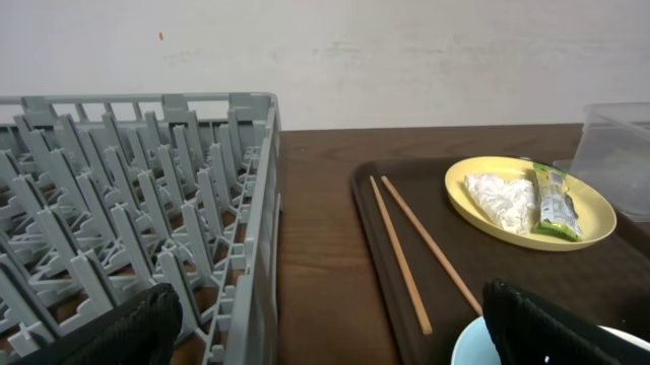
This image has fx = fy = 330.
**Starting at the middle of the photo, does the path to the dish rack located at (120,183) head away from or towards the right border? Format: JSON**
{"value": "away from"}

**Would the part of the yellow plate located at (596,221) survive a crop that discards the left half of the image? Format: JSON**
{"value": "yes"}

